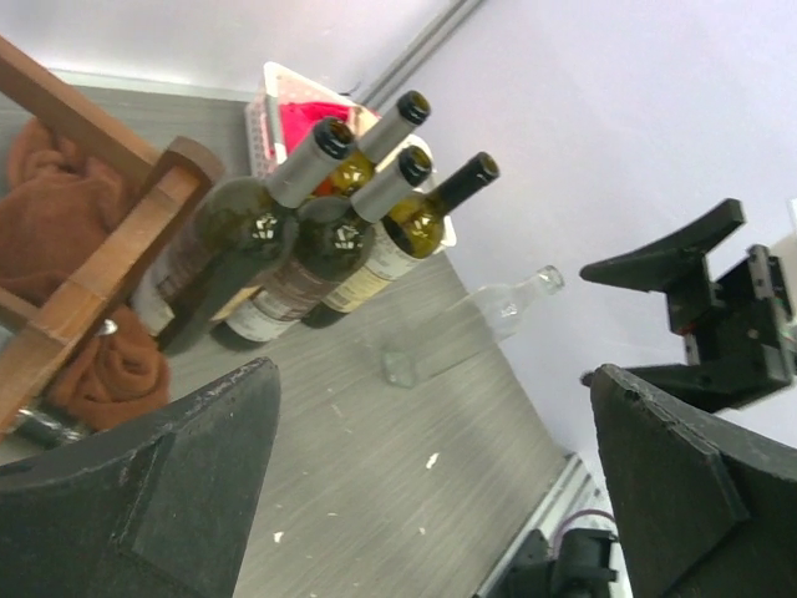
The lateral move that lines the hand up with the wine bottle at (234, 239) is fifteen centimetres left.
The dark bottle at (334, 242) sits thirty-two centimetres from the gripper's fingertips.
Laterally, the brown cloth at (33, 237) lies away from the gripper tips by thirty-three centimetres left.
